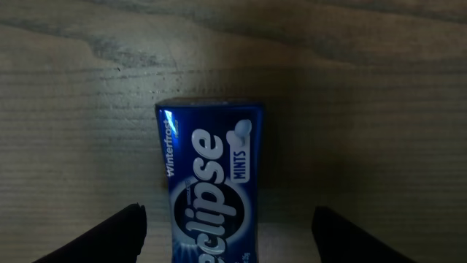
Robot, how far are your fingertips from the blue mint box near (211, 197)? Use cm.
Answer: 1.7
